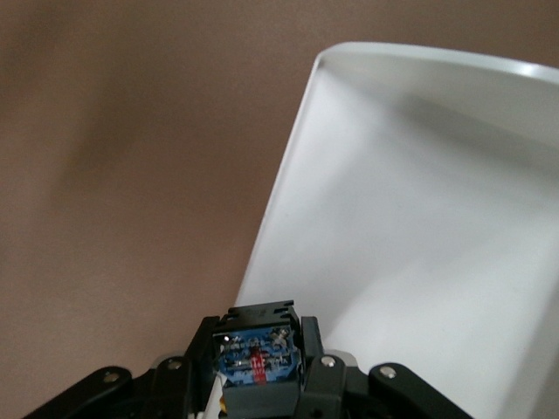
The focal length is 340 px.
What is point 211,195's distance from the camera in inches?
12.42

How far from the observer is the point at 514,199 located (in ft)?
0.61

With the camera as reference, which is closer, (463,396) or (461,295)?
(461,295)

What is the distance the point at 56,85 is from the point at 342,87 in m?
0.27

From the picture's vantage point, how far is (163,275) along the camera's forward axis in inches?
12.74

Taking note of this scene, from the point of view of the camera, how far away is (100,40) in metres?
0.29

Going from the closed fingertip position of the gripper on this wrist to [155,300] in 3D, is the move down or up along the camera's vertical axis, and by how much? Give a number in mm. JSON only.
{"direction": "down", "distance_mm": 28}

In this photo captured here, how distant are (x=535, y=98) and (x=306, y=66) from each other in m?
0.21

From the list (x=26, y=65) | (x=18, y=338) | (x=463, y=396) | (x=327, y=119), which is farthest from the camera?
(x=18, y=338)

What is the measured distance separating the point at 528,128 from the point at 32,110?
365 mm

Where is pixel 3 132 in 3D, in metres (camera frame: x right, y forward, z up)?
(-0.248, 0.298, 0.070)

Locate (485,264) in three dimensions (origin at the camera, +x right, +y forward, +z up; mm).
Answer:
(109, 179, -28)

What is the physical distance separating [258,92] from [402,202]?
187 millimetres

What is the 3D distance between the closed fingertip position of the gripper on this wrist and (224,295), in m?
0.17

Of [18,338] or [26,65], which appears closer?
[26,65]

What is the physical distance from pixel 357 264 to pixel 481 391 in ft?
0.38

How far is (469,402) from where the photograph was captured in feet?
0.66

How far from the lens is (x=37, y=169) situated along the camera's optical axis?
11.98 inches

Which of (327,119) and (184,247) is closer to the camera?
(327,119)

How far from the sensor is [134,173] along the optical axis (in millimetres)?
309

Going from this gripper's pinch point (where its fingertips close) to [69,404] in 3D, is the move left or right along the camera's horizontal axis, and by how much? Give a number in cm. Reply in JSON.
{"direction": "left", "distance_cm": 4.9}

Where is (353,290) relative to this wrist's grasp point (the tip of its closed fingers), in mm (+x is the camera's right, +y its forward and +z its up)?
(49, 15, 18)

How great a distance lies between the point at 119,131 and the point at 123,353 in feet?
0.71

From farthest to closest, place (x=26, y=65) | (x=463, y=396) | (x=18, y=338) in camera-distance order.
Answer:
1. (x=18, y=338)
2. (x=26, y=65)
3. (x=463, y=396)

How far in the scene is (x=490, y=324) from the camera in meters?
0.18

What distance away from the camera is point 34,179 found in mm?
305

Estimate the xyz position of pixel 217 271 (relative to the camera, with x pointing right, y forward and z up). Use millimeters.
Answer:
(-61, 326, -59)
